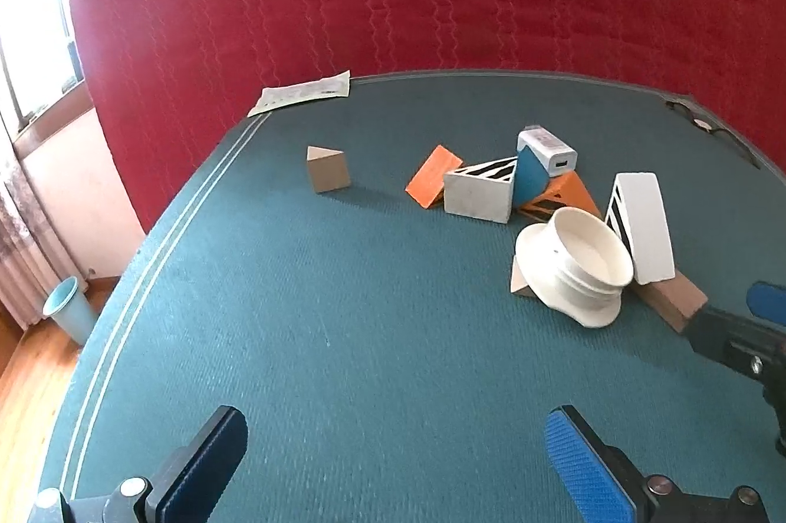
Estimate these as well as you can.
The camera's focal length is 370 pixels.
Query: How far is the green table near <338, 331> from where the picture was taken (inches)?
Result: The depth is 7.3 in.
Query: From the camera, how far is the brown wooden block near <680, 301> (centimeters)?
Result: Depth: 15.2 cm.
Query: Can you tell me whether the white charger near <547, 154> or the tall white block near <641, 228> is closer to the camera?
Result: That's the tall white block.
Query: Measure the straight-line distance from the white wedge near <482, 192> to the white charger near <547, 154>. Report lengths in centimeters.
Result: About 6.4 cm apart.
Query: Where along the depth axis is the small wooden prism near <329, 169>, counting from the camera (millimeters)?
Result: It's 268 mm away.
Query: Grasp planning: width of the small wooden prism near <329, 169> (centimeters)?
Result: Best guess: 3.1 cm.
